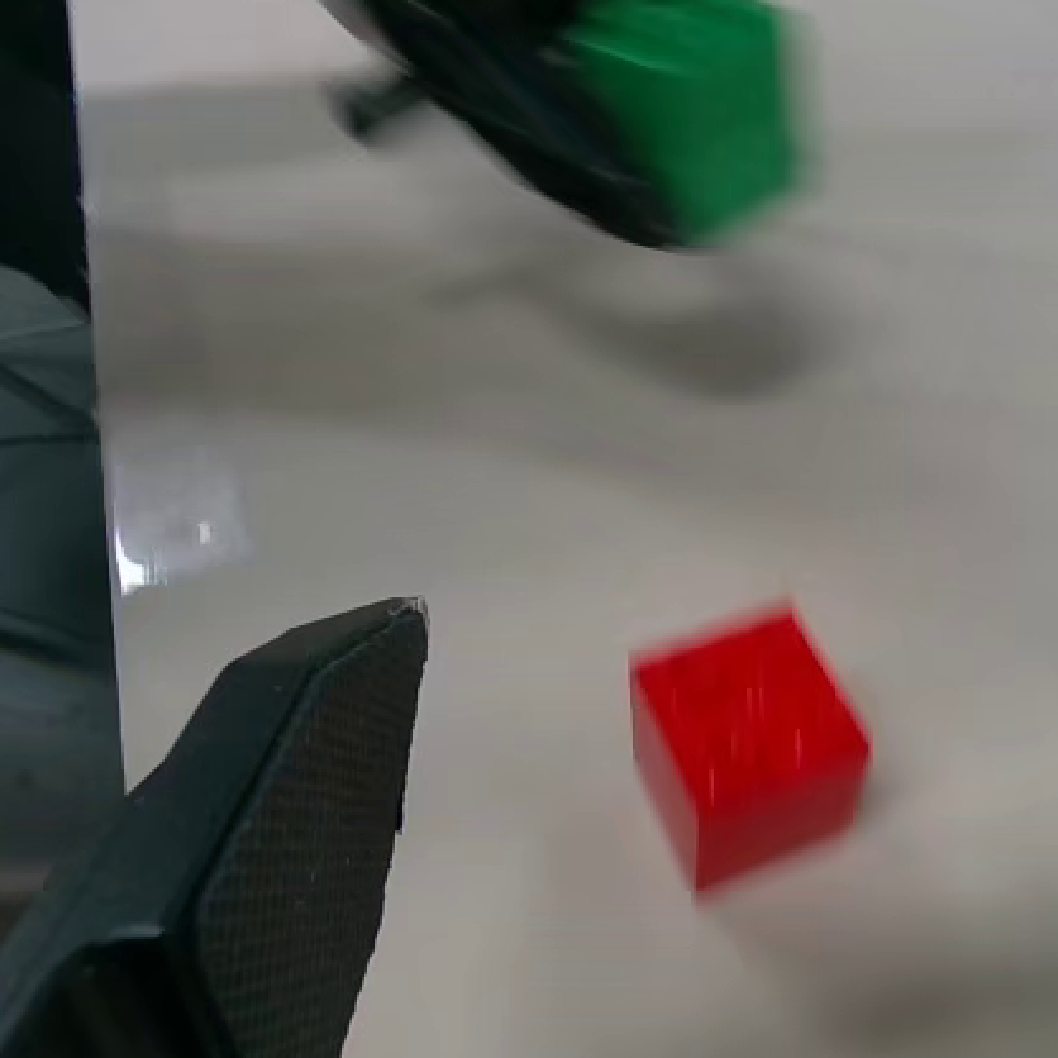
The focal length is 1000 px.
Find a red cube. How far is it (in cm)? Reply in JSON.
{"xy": [745, 740], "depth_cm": 16.1}
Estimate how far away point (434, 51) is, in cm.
22.0
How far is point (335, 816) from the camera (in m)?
0.075
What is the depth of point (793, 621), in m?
0.174
